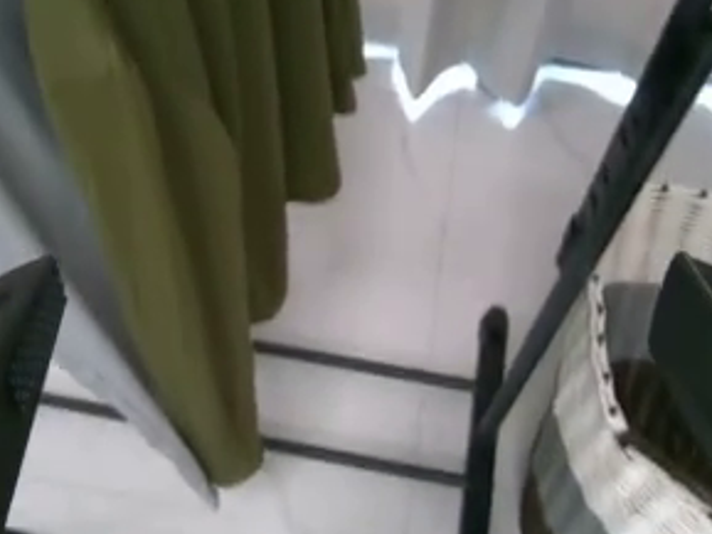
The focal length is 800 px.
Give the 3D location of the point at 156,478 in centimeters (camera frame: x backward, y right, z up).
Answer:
(-105.3, -27.1, -28.7)

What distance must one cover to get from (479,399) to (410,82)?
2.009 ft

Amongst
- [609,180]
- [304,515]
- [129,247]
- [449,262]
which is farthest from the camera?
[449,262]

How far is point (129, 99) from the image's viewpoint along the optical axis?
352 mm

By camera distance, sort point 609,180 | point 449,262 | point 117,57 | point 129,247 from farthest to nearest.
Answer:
point 449,262 → point 609,180 → point 129,247 → point 117,57

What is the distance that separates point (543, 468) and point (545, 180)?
60.1 cm

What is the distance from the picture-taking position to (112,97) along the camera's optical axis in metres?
0.347

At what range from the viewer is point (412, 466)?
108.0cm

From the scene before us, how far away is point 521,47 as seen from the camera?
1373 millimetres

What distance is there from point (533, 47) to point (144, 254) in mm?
1074

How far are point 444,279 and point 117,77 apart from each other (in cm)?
94.4

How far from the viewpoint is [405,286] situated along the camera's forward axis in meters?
1.238

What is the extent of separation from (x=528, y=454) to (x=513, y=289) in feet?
0.885

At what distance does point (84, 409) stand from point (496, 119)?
84.5cm

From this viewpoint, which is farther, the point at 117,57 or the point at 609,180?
the point at 609,180

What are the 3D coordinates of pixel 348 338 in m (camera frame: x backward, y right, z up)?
(-1.185, -0.013, -0.106)

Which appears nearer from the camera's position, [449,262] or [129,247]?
[129,247]

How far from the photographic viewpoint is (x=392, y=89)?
4.755ft

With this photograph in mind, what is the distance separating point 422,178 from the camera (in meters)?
1.350

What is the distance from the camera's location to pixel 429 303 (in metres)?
1.225

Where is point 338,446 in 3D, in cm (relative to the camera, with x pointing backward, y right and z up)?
(-109.8, -2.5, -24.9)

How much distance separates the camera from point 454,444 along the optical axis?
111.3 centimetres

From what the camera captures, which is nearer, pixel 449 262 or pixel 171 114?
pixel 171 114
